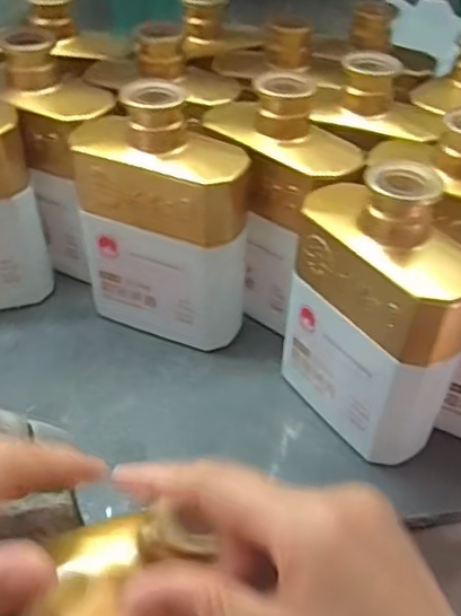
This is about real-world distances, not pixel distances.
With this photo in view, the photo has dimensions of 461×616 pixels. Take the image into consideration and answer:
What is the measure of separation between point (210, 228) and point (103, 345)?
0.13 meters

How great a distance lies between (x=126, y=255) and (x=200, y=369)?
0.09 metres

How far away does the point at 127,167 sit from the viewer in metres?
0.40

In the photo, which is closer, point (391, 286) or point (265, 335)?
point (391, 286)

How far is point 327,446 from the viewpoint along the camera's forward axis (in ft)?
1.32

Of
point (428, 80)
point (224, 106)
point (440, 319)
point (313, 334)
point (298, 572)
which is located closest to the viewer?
point (298, 572)

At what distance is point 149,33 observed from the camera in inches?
18.44

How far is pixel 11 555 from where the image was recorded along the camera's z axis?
0.594ft

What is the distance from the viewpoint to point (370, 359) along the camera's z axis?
13.83 inches

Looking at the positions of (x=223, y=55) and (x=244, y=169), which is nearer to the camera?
(x=244, y=169)

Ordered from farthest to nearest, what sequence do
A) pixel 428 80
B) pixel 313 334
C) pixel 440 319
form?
pixel 428 80, pixel 313 334, pixel 440 319

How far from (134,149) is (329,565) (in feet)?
0.93

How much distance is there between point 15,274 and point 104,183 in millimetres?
122

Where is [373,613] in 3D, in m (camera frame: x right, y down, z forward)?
(0.043, 0.091, 0.179)

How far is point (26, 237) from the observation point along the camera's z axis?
47.4cm

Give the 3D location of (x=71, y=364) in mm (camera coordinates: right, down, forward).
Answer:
(-113, 42, 456)

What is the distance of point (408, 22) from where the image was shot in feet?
2.76

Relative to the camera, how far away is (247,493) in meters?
0.20

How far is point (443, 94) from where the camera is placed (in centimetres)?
48.7

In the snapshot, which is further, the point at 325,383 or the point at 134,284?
the point at 134,284

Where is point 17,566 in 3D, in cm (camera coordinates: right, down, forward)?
(-6.2, 7.6, 18.0)

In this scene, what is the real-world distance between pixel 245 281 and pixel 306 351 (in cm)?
8.7

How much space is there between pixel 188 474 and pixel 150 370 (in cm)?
24.4
